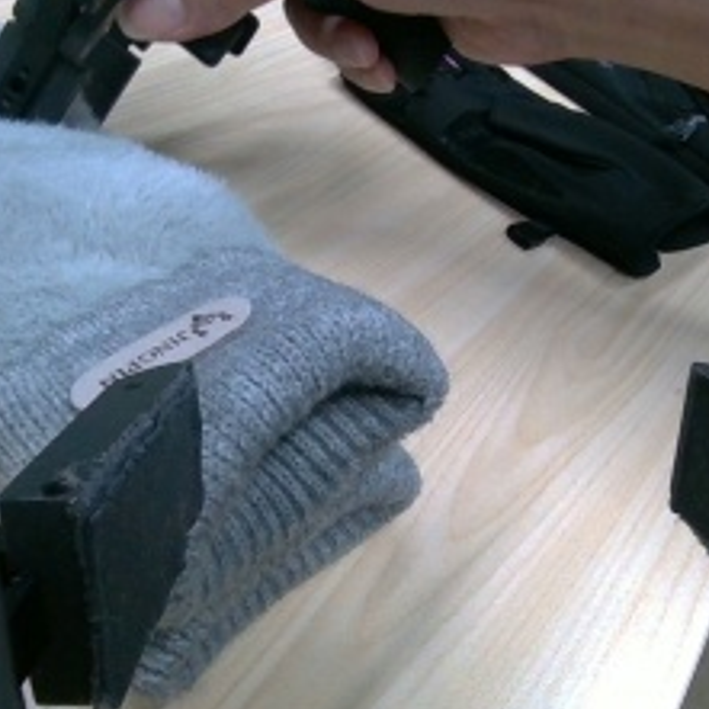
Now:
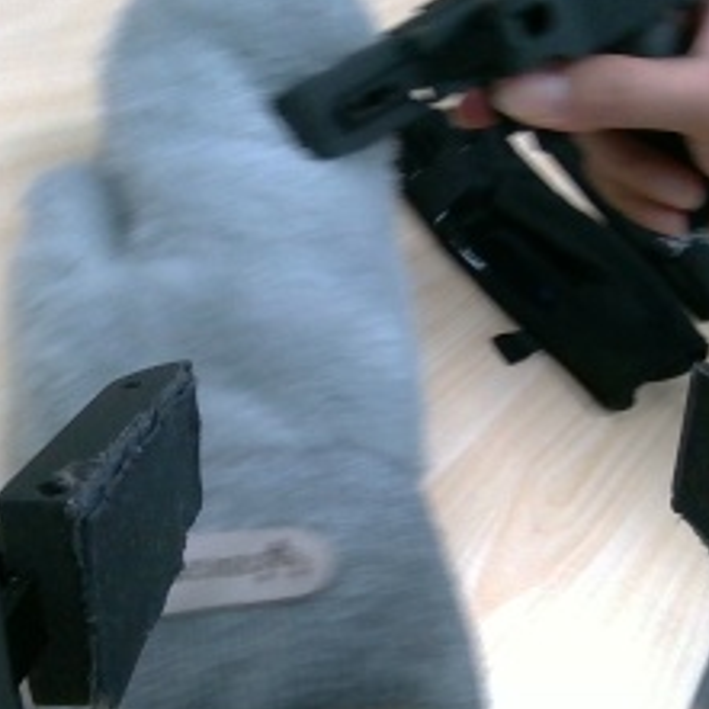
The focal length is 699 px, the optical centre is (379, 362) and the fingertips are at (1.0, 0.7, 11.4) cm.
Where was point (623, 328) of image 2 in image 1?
[636, 205]
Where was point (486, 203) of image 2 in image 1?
[482, 121]
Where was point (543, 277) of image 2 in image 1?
[546, 173]
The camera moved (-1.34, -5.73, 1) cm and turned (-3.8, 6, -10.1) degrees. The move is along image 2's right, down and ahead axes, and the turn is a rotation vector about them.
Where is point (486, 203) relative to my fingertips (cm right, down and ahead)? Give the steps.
Match in image 1: (482, 121)
Lens distortion: small
Without the rotation = (482, 121) rotated by (3.8, -6, 10.1) degrees = (455, 87)
Shift in y = 87 - 203 = -116 px
Pixels from centre = 87 - 362 = -275 px
Depth = (focal length × move down - pixels from centre × move ahead) / shift = (699 × (-5.73) - (-275) × 1) / (-116) = (-4005.27 - (-275)) / (-116) = -3730.27 / (-116) = 32.2 cm
Right of the camera = (x - centre x) × depth / focal length = (486 - 379) × 32.2 / 699 = 4.9 cm
Down from the camera = (y - centre y) × depth / focal length = (203 - 362) × 32.2 / 699 = -7.3 cm
Offset = (right, down, depth) - fingertips = (4.9, -7.3, 32.2) - (1.0, 0.7, 11.4) = (3.9, -8.0, 20.8) cm
Is that point where the fingertips would close? no
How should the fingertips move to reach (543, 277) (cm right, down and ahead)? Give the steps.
Match in image 1: (546, 173)
Lens distortion: small
Without the rotation = (546, 173) rotated by (3.8, -6, 10.1) degrees = (507, 153)
Shift in y = 153 - 277 = -124 px
Pixels from centre = 153 - 362 = -209 px
Depth = (focal length × move down - pixels from centre × move ahead) / shift = (699 × (-5.73) - (-209) × 1) / (-124) = (-4005.27 - (-209)) / (-124) = -3796.27 / (-124) = 30.6 cm
Right of the camera = (x - centre x) × depth / focal length = (543 - 379) × 30.6 / 699 = 7.2 cm
Down from the camera = (y - centre y) × depth / focal length = (277 - 362) × 30.6 / 699 = -3.7 cm
Offset = (right, down, depth) - fingertips = (7.2, -3.7, 30.6) - (1.0, 0.7, 11.4) = (6.2, -4.4, 19.2) cm
Is that point where the fingertips would close? no
